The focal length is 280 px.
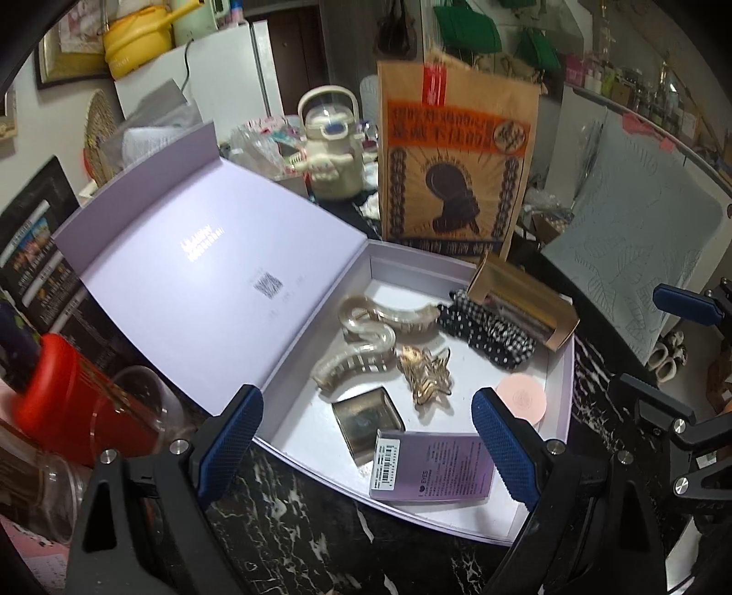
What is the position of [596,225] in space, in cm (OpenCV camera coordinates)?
(64.1, -23.2, 55.6)

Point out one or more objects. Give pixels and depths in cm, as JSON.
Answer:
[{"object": "pink round compact", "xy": [524, 396], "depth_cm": 19.9}, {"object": "purple card box", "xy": [435, 467], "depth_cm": 16.5}, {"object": "black-and-white scrunchie", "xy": [490, 334], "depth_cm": 23.7}, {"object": "gold carton", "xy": [526, 307], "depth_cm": 20.3}, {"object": "small metal tin", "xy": [366, 419], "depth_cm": 19.6}]

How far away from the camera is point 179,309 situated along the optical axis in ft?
0.628

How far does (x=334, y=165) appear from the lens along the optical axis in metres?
0.381

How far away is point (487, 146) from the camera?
21.0 centimetres

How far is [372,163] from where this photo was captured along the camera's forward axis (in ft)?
1.672

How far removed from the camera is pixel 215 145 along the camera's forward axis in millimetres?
264

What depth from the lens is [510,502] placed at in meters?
0.164

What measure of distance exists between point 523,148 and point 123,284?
0.390 metres

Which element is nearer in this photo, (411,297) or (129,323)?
(129,323)

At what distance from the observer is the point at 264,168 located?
35.5 cm

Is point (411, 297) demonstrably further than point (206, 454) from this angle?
Yes

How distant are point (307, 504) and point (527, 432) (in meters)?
0.187

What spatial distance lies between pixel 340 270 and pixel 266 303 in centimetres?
7.7

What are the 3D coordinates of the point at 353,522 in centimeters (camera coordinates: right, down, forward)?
(-0.9, 16.5, 17.2)

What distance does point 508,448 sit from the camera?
7.6 cm

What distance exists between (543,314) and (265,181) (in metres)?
0.309

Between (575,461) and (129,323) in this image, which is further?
(129,323)
